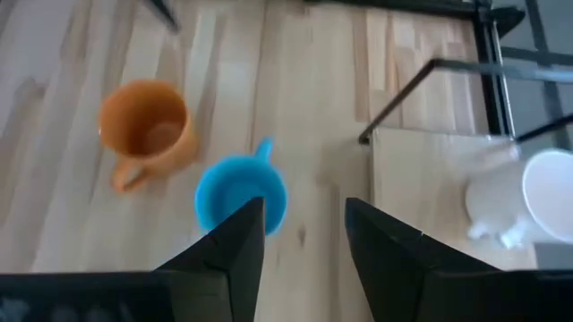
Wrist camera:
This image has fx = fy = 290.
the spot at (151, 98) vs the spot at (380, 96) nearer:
the spot at (151, 98)
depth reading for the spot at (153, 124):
37.2 cm
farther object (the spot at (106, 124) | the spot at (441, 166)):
the spot at (441, 166)
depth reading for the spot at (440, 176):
35.7 cm
